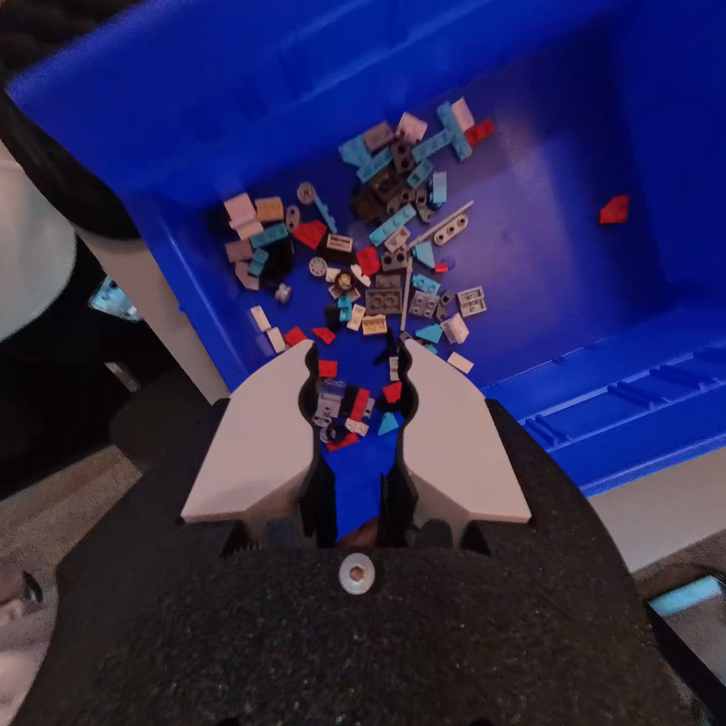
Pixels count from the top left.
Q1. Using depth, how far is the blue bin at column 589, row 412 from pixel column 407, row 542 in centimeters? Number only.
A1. 11.5

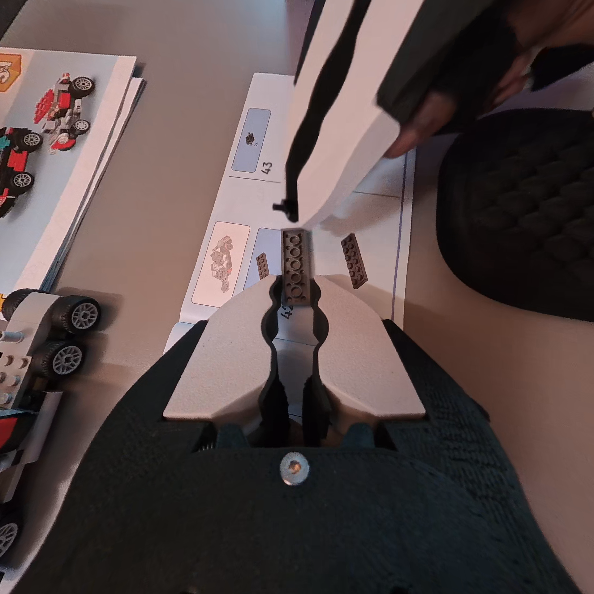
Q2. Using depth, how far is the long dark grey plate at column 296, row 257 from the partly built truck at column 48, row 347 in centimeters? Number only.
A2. 13.5

